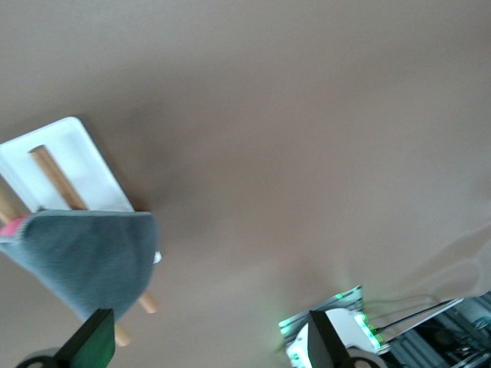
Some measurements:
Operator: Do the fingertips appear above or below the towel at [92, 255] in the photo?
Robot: below
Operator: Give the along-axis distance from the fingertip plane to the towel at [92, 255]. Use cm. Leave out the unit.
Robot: 16.4
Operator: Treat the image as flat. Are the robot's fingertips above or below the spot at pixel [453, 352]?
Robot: above
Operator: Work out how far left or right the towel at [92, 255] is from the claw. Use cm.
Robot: 13.2 to the left
